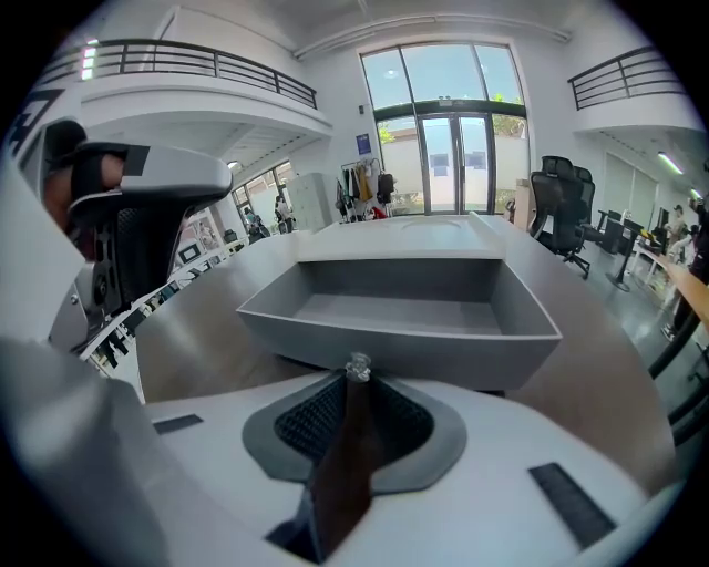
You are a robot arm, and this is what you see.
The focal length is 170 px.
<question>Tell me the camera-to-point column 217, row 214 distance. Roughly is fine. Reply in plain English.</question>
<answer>In this image, the depth of point column 217, row 214 is roughly 18 feet.</answer>
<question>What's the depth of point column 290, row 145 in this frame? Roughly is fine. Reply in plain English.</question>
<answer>The range from the camera to point column 290, row 145 is 11 feet.</answer>
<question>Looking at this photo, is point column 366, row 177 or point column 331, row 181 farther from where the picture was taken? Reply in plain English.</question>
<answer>Of point column 366, row 177 and point column 331, row 181, the one with the larger depth is point column 331, row 181.</answer>
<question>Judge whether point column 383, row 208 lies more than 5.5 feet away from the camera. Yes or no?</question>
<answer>Yes.</answer>
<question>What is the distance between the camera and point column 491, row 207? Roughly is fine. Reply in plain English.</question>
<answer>Along the camera's viewing axis, point column 491, row 207 is 11 feet out.</answer>
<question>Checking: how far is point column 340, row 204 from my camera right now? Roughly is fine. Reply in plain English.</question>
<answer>The estimated depth of point column 340, row 204 from the camera is 13 feet.</answer>
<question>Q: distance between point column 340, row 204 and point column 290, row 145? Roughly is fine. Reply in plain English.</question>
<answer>The distance separating point column 340, row 204 and point column 290, row 145 is roughly 7 feet.</answer>
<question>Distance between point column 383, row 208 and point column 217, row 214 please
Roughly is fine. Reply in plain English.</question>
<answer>The distance separating point column 383, row 208 and point column 217, row 214 is roughly 22 feet.</answer>
